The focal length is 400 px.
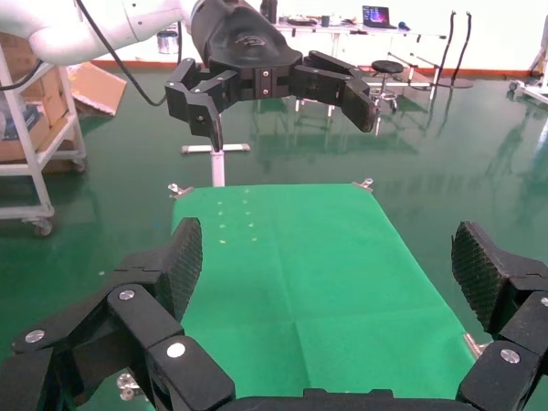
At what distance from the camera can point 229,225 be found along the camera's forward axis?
1.065m

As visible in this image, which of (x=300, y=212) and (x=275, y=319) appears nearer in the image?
(x=275, y=319)

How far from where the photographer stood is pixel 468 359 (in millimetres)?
681

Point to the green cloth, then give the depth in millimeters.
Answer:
(299, 269), 905 millimeters

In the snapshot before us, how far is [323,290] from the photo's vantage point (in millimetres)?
845

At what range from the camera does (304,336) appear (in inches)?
29.40

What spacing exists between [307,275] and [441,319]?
294 mm

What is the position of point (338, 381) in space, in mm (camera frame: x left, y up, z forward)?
(-109, -297, 660)

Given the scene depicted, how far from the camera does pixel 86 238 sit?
1.984 meters

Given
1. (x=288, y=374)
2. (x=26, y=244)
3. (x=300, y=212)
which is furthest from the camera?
(x=26, y=244)

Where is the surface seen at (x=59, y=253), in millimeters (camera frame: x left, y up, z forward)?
(977, -221, 1896)

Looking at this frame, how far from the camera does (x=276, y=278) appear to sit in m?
0.885

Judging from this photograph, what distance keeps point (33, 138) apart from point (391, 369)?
1801mm

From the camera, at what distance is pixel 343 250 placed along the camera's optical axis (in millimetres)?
958

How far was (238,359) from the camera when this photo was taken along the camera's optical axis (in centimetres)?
71.0

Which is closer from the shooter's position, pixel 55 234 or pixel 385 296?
pixel 385 296

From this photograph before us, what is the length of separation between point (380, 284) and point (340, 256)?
0.125 meters

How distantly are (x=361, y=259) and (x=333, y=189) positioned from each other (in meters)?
0.326
